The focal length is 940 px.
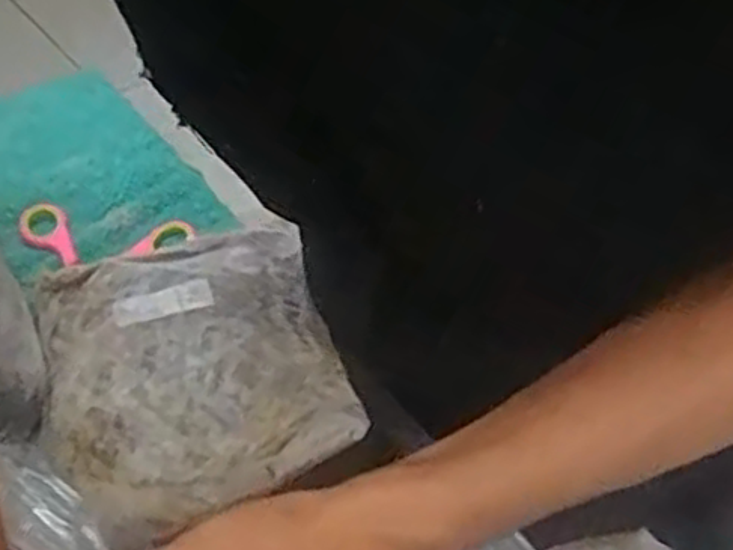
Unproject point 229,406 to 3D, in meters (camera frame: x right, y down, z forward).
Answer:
(-0.075, 0.072, 0.518)

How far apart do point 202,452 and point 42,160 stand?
0.296 metres

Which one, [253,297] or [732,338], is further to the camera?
[253,297]

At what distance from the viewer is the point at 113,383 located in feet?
1.713

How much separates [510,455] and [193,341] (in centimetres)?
26.9

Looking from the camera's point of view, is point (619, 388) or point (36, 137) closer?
point (619, 388)

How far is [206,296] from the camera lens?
56.9 centimetres

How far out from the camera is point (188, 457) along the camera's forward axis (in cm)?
49.9

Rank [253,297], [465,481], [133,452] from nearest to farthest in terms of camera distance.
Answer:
[465,481] < [133,452] < [253,297]

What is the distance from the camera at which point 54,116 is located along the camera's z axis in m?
0.724

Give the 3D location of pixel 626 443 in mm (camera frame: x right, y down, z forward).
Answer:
(90, 58, 327)

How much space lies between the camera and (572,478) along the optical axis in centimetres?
32.4

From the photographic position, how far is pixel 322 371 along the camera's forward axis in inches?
21.41

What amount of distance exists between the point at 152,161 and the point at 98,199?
0.050m

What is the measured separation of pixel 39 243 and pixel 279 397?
0.716 ft

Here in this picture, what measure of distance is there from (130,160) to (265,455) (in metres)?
0.294

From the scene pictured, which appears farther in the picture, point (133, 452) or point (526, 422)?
point (133, 452)

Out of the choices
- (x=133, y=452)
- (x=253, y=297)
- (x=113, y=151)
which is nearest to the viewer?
(x=133, y=452)

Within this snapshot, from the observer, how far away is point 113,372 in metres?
0.526

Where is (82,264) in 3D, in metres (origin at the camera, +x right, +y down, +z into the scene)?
(-0.184, -0.007, 0.610)

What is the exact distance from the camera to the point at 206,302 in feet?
1.856

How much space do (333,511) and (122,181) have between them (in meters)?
0.436

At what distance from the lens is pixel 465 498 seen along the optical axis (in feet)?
1.018
